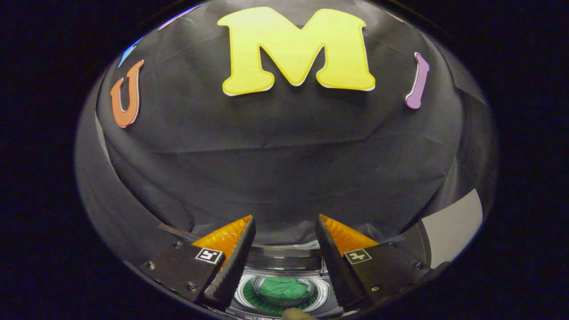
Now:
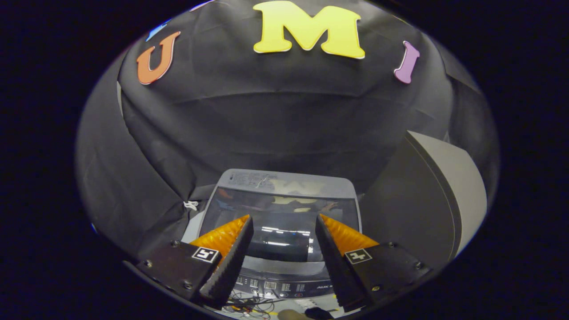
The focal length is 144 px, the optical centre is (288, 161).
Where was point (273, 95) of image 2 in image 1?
[260, 148]
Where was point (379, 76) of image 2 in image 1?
[389, 108]
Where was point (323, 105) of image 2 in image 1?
[321, 154]
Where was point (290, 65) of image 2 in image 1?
[275, 110]
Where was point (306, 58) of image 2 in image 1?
[296, 98]
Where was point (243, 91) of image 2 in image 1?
[223, 144]
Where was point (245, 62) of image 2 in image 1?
[218, 109]
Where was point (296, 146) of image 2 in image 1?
[293, 196]
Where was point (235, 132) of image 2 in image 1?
[225, 185]
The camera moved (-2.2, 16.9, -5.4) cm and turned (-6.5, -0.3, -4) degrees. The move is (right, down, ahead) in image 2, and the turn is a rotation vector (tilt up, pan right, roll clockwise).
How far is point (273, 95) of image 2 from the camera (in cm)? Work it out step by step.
Match in image 1: (260, 148)
Lens distortion: too large to triangulate
Depth ≈ 44.1 cm
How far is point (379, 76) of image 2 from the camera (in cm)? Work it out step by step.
Match in image 1: (389, 108)
Lens distortion: too large to triangulate
Depth ≈ 35.8 cm
